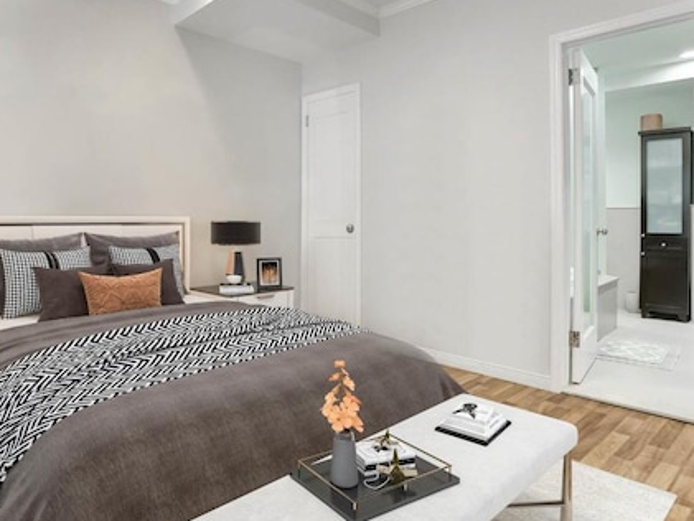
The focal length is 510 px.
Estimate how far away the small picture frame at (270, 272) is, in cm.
439.5
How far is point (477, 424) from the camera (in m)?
1.705
